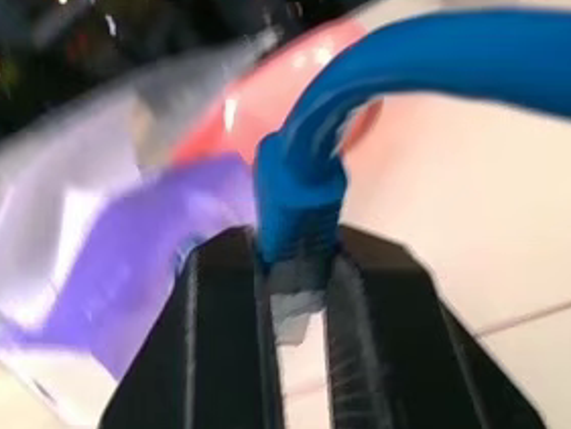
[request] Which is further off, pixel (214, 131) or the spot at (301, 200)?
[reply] pixel (214, 131)
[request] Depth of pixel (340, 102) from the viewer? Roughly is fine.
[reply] 70 millimeters
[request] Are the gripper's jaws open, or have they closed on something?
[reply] Closed on something
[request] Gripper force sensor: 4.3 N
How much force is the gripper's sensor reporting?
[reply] The gripper force sensor reads 4.3 N.
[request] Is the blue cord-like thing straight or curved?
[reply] Curved
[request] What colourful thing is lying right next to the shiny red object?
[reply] A purple object
